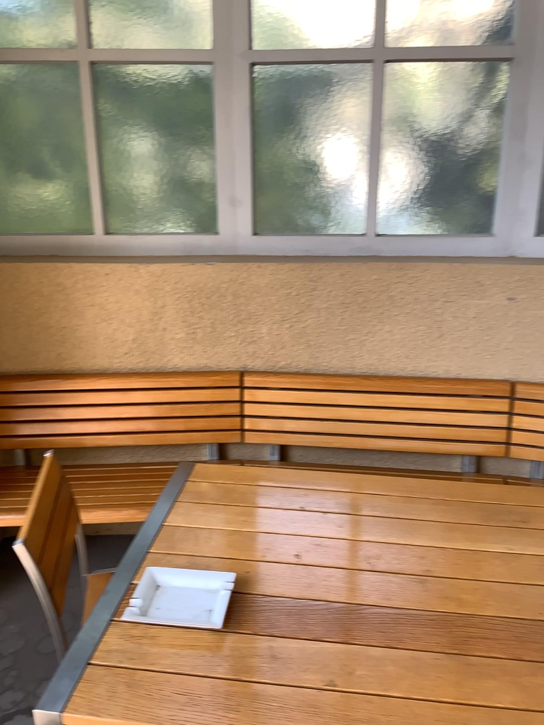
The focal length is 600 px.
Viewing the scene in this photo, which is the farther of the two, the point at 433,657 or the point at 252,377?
the point at 252,377

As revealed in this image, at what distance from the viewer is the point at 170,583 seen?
1.28 metres

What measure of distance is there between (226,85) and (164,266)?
29.5 inches

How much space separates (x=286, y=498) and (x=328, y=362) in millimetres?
958

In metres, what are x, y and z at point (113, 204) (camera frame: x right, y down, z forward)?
(-0.65, -0.62, 2.50)

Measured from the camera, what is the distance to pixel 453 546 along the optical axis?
1.43 m

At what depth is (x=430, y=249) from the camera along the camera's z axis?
2.44 meters

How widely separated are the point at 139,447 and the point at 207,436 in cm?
30

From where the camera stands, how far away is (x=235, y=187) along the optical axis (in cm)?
247

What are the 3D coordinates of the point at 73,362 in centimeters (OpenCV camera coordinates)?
(-82, 3, 252)

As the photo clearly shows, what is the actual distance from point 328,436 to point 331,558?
44.9 inches

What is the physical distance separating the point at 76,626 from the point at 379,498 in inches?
48.9

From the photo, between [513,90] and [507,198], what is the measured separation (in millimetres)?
395

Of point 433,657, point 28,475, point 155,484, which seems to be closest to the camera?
point 433,657

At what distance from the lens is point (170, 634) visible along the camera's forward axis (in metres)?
1.16

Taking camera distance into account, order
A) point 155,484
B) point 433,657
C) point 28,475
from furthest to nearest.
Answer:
1. point 28,475
2. point 155,484
3. point 433,657

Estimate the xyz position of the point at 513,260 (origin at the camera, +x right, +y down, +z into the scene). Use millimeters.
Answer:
(940, -365, 2346)

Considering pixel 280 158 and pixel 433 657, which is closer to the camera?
pixel 433 657

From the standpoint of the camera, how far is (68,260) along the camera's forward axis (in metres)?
2.40

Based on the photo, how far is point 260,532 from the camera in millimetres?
1491

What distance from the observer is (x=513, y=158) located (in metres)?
2.32

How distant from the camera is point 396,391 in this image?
2422 mm

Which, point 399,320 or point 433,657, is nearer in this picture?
point 433,657
